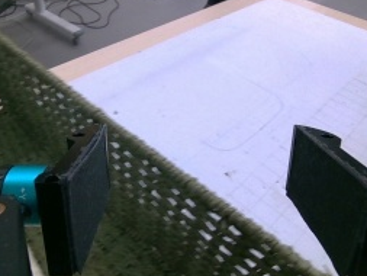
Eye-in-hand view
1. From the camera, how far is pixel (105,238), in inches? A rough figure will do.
10in
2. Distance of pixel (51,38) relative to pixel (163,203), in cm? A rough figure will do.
182cm
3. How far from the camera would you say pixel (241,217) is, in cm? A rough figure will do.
16cm
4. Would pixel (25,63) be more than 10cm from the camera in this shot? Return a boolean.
true
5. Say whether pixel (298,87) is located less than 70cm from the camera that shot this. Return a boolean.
true
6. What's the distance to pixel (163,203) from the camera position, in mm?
198mm
